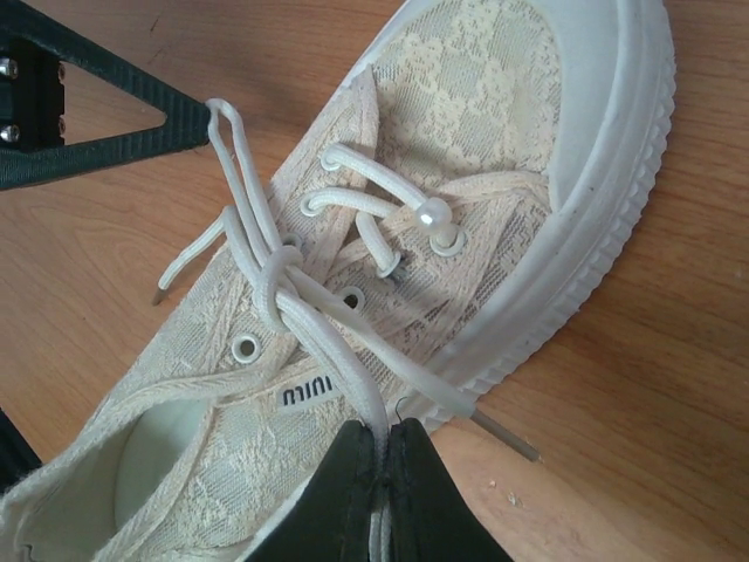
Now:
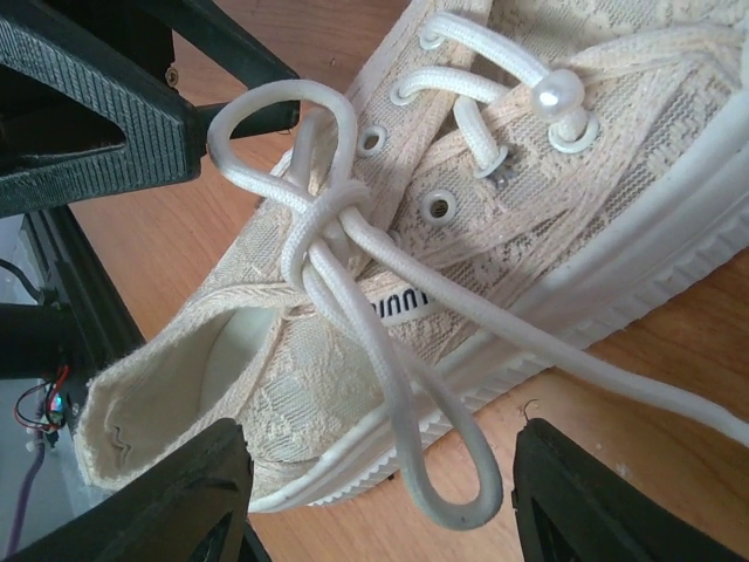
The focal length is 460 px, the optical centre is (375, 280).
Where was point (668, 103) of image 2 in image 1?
[509, 222]
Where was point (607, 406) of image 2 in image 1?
[496, 447]
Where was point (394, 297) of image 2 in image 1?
[318, 379]
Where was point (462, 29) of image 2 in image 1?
[357, 163]
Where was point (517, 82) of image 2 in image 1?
[403, 204]
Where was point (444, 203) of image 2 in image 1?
[354, 297]
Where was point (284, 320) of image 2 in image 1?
[216, 408]
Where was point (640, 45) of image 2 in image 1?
[485, 181]
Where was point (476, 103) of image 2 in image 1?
[373, 217]
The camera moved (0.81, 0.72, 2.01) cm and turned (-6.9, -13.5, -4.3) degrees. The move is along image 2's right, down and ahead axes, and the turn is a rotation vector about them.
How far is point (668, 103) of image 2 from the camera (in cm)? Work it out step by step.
Match in image 1: (509, 222)
Lens distortion: small
Without the rotation = (509, 222) rotated by (6.9, 13.5, 4.3) degrees = (650, 171)
Disparity in y = 171 − 103 = 68 px
Pixels from centre = 171 − 280 = -109 px
Depth = (focal length × move down − pixels from centre × move ahead) ÷ disparity = (460 × 0.72 − (-109) × 2.01) ÷ 68 = (331.2 − (-219.09)) ÷ 68 = 550.29 ÷ 68 = 8.1 cm
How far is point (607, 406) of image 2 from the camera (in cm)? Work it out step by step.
Match in image 1: (496, 447)
Lens distortion: small
Without the rotation = (496, 447) rotated by (6.9, 13.5, 4.3) degrees = (602, 412)
Disparity in y = 412 − 406 = 6 px, too small to triangulate
Depth ≈ 12.0 cm
